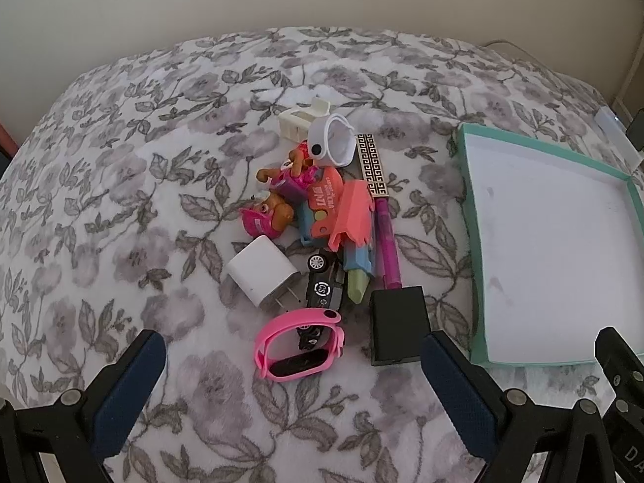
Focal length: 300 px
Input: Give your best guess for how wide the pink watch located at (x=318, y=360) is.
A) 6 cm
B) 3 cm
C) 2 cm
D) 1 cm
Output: A
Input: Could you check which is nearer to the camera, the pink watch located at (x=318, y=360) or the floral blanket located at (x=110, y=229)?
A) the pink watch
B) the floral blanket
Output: A
